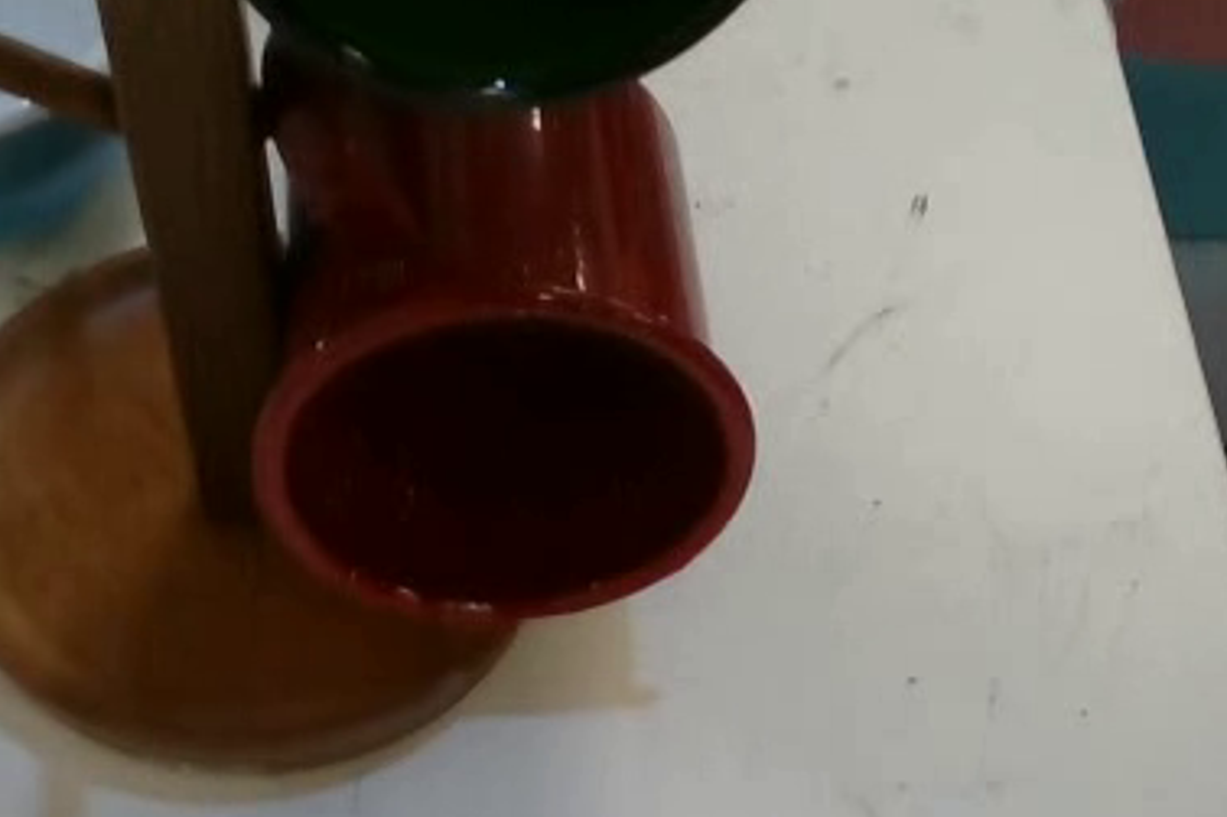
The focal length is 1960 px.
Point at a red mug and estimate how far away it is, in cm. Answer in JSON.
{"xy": [506, 434], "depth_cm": 45.8}
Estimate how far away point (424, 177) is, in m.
0.376
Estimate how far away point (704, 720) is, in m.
0.464
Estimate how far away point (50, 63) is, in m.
0.354
